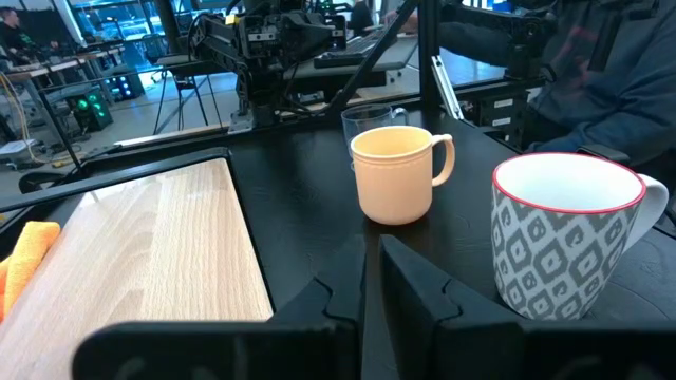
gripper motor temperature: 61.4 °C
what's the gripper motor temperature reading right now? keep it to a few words 61.4 °c
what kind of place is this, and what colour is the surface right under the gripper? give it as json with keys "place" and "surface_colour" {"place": "robotics lab or workshop", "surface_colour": "black"}
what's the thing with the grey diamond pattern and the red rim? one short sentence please it's a mug with a handle on its right side.
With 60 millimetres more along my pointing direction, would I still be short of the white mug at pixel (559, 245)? yes
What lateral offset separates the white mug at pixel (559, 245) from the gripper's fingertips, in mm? Compared with the fingertips, the white mug at pixel (559, 245) sits off to the side by 126 millimetres right.
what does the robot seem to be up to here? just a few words probably reaching for a cup
